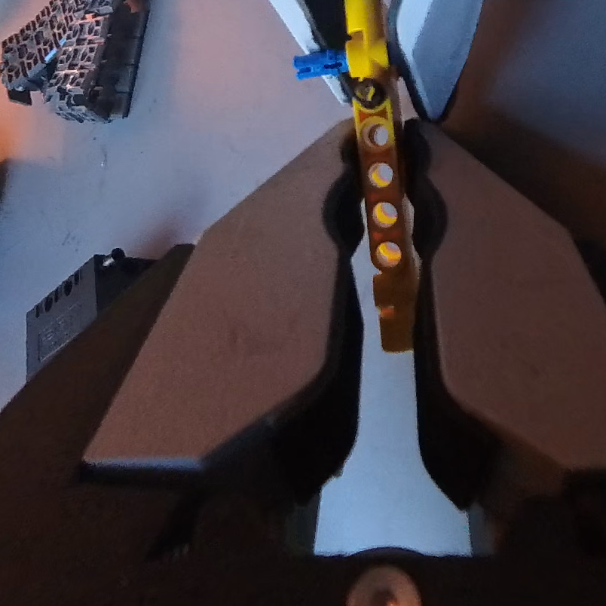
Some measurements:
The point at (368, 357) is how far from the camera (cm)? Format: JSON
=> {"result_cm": 15.7}
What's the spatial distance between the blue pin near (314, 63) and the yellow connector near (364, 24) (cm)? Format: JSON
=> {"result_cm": 1.3}
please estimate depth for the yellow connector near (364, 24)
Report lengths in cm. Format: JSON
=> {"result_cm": 11.0}
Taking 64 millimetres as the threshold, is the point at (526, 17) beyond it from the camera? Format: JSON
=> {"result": true}
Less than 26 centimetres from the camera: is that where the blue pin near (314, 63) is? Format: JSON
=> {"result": true}
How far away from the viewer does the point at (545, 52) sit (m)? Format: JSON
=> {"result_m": 0.119}
